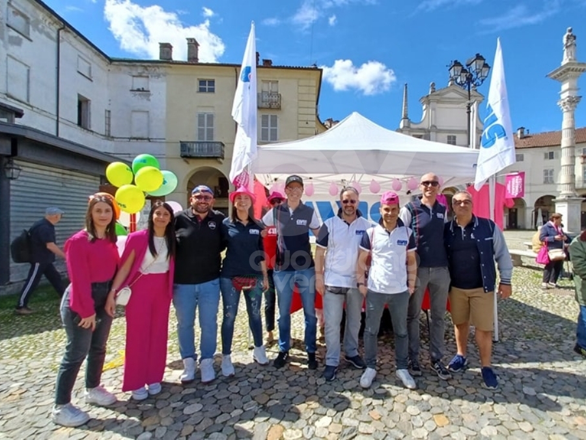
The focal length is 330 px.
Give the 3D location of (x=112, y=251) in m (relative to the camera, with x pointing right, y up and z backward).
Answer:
(-1.47, -0.26, -2.92)

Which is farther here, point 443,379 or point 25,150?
point 25,150

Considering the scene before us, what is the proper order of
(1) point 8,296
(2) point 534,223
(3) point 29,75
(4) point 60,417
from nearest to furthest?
(4) point 60,417 → (1) point 8,296 → (3) point 29,75 → (2) point 534,223

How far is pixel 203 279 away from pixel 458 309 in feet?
8.28

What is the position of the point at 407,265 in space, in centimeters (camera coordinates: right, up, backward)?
(110, -43, -308)

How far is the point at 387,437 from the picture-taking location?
2454 mm

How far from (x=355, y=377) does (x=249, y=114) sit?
3.28 m

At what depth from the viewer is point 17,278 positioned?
8.09 metres

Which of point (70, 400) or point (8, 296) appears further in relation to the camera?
point (8, 296)

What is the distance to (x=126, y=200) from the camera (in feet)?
12.8

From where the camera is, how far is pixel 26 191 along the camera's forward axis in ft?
27.2

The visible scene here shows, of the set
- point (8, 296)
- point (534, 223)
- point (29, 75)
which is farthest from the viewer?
point (534, 223)

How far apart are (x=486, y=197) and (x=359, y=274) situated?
9.01ft

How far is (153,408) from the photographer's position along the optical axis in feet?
9.85

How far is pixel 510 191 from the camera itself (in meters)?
5.65

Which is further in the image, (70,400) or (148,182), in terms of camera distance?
(148,182)

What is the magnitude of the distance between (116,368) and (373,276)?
2.95 m

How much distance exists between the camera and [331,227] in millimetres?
3273

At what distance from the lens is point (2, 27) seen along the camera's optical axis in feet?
49.4

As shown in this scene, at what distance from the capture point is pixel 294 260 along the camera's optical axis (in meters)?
3.54

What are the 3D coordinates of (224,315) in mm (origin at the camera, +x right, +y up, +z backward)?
(-677, -964, -3478)

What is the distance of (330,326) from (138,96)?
22.5 metres

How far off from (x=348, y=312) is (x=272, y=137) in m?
19.4
